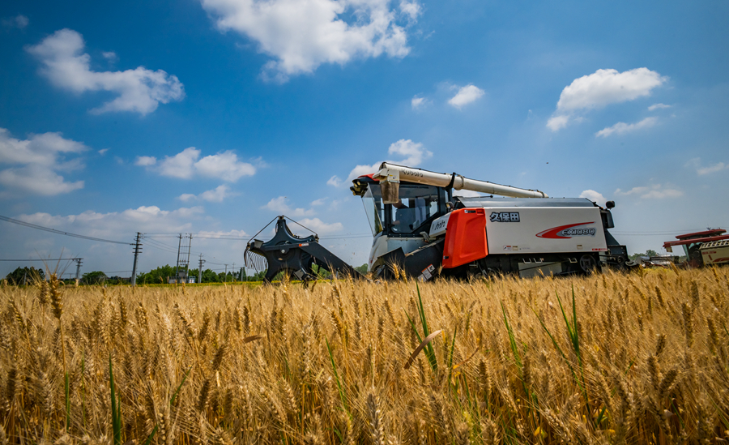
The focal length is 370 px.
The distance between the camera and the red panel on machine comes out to 487 centimeters.
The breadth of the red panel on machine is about 60 centimeters.
